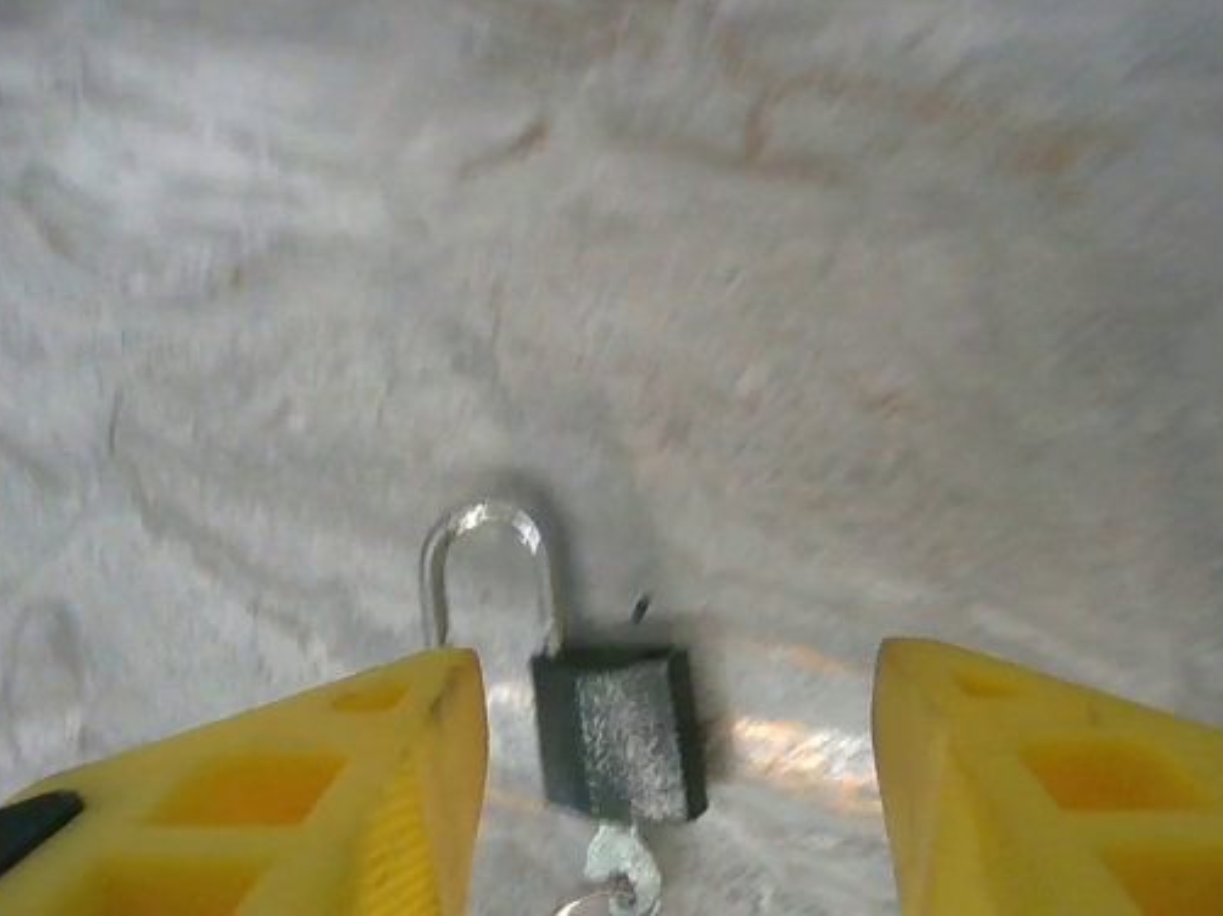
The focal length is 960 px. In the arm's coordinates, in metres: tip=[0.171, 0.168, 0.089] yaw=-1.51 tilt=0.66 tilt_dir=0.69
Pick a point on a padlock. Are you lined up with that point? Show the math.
Padlock: pixel (617, 732)
Spot straight below the gripper: (864, 567)
Gap right in the image ≈ -0.042 m
Gap up in the image ≈ -0.030 m
Image right, in the arm's axes = (cos(yaw), sin(yaw)) = (cos(-1.51), sin(-1.51)) = (0.061, -0.998)
Image up, in the arm's axes = (-sin(yaw), cos(yaw)) = (0.998, 0.061)
Move = gap right · image right + gap up · image up = -0.042 · (0.061, -0.998) + (-0.030) · (0.998, 0.061) = (-0.033, 0.040) m
New position = tip + move = (0.171, 0.168) + (-0.033, 0.040) = (0.138, 0.208) m
Distance to move = √((-0.033)² + 0.040²) = 0.052 m
Lined up (within 0.02 m)? 0.052 ≥ 0.02, so no
